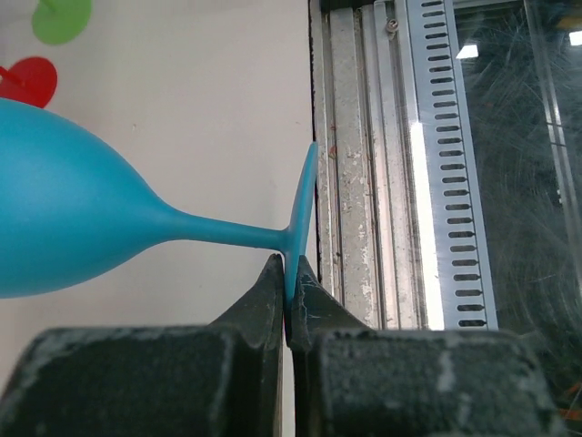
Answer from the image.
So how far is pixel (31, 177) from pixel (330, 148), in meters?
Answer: 0.236 m
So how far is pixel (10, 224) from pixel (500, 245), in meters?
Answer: 0.295 m
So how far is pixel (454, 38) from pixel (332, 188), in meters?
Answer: 0.173 m
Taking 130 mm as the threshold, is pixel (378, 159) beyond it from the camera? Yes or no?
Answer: yes
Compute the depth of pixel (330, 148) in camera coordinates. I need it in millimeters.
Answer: 310 mm
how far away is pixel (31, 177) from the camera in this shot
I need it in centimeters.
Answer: 10.9 cm
